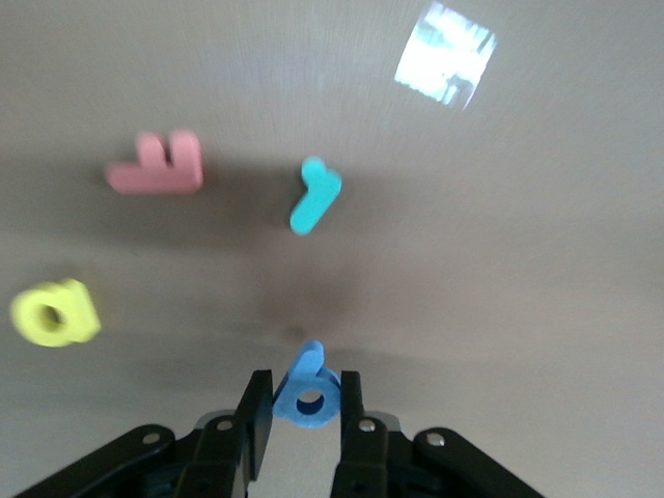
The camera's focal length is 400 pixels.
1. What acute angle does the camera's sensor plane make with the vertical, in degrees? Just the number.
73
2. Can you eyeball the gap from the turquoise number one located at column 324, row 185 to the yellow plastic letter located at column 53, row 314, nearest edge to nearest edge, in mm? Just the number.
87
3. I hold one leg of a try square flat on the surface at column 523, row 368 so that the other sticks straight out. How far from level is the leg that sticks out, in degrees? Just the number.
90
